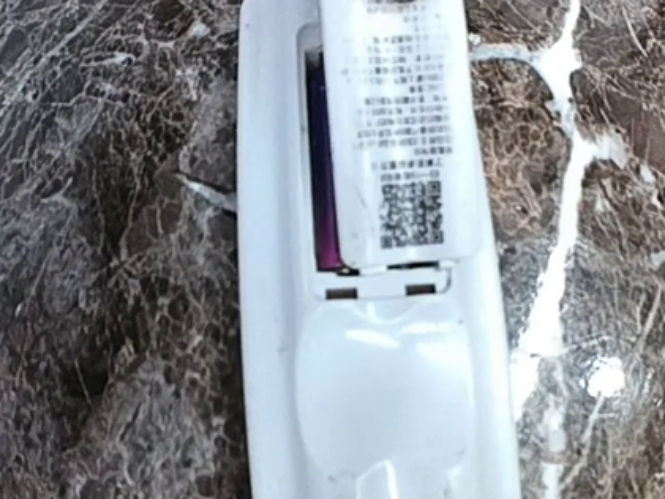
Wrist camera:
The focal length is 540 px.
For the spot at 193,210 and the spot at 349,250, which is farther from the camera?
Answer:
the spot at 193,210
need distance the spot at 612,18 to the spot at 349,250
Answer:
~12.0 cm
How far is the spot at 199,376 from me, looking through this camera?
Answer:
~10.5 cm
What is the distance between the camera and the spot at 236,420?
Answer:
~10.3 cm
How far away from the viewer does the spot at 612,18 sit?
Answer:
~14.0 cm
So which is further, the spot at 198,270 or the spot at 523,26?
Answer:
the spot at 523,26
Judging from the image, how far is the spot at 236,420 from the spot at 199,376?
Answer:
~1.1 cm
